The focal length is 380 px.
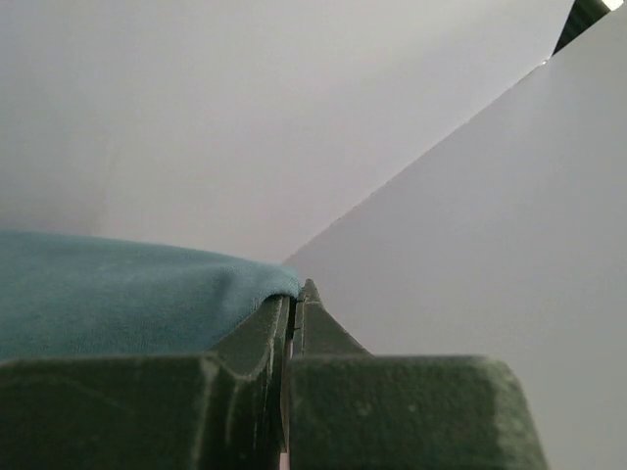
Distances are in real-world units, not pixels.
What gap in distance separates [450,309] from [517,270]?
4.58 inches

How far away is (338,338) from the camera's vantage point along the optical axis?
88 mm

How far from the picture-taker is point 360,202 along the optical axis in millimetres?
687

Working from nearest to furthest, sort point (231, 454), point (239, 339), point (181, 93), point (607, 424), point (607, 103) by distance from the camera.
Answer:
1. point (231, 454)
2. point (239, 339)
3. point (181, 93)
4. point (607, 424)
5. point (607, 103)

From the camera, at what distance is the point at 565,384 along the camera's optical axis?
513 millimetres

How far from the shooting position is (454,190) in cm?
64.4

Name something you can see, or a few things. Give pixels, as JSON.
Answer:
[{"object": "blue-grey t-shirt", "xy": [118, 294]}]

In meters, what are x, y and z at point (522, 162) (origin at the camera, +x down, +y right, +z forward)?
(-0.127, 0.338, 0.623)

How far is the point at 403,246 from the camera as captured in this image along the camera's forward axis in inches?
25.30

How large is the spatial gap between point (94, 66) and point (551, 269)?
61.0 centimetres

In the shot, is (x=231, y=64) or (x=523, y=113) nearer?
(x=231, y=64)

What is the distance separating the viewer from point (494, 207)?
0.61 m

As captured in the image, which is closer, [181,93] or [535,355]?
[181,93]

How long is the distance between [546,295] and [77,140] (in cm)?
60.9

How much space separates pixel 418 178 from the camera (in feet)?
2.20

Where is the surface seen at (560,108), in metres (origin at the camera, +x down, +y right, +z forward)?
(-0.218, 0.406, 0.630)

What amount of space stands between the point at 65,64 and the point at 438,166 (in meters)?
0.55

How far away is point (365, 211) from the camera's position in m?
0.68
